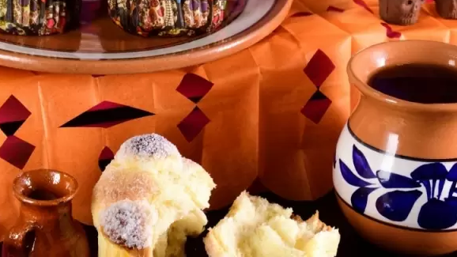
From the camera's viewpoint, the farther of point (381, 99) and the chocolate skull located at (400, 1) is the chocolate skull located at (400, 1).
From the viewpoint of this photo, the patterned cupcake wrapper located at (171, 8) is 71.2 cm away.
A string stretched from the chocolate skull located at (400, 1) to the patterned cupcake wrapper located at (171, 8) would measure 14.2 cm.
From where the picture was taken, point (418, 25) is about 75.3 cm away.
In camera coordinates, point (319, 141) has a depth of 73.0 cm.
